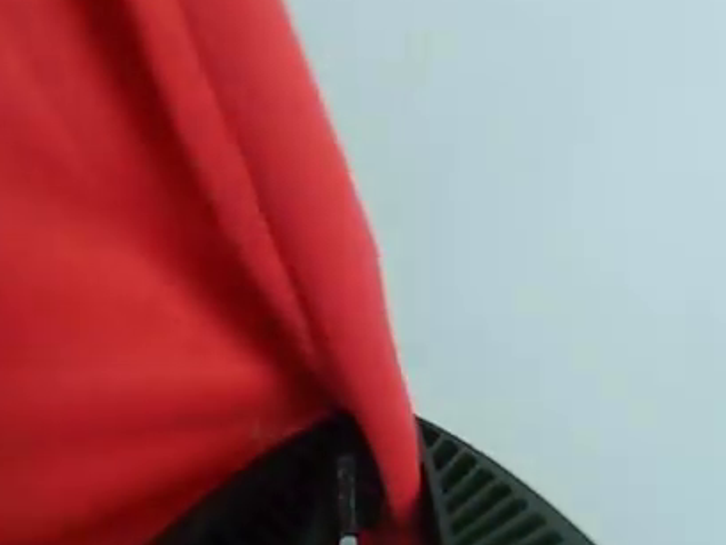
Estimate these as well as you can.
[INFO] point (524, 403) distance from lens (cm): 51
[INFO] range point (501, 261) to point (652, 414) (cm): 15
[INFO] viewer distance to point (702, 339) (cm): 45
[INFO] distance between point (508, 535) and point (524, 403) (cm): 42
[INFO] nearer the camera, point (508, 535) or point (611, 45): point (508, 535)
